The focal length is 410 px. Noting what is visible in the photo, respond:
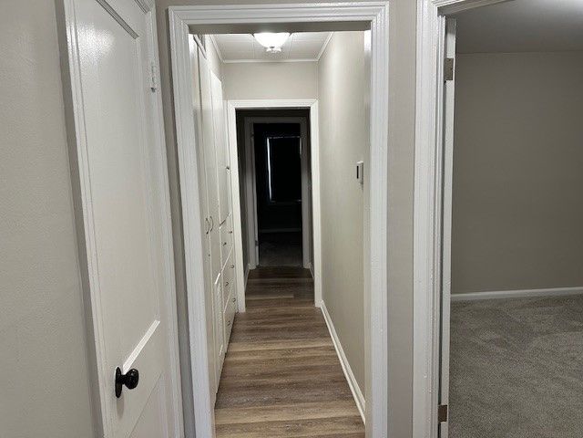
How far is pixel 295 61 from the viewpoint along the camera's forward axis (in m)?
3.86

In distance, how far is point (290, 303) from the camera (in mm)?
4258

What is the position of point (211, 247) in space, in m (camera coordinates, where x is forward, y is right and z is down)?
(2.55, -0.49, 0.18)

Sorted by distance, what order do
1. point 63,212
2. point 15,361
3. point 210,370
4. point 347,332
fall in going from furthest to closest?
point 347,332
point 210,370
point 63,212
point 15,361

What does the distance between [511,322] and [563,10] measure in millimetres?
2438

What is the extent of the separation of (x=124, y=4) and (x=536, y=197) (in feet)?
13.4

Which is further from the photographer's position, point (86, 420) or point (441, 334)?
point (441, 334)

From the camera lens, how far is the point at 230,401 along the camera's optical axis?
8.37ft

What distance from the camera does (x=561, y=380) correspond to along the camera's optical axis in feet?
8.55

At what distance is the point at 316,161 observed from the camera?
395 centimetres

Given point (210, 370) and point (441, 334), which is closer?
point (441, 334)

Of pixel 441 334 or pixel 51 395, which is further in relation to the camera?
pixel 441 334

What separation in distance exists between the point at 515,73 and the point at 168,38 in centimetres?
354

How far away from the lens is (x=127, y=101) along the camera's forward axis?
1.23 metres

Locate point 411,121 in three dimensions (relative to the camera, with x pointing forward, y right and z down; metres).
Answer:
(1.56, 0.45, -0.37)

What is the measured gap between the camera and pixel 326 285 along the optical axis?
3801 millimetres

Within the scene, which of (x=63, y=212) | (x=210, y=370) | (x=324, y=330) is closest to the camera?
(x=63, y=212)

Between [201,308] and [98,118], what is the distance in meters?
0.91

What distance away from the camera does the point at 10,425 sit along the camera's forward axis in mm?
642

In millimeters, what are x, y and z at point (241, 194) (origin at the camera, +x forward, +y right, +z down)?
(5391, -649, -316)

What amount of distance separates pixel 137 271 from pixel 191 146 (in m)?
0.55

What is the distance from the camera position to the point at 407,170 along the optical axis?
1.59 meters

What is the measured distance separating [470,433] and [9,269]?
2272 mm
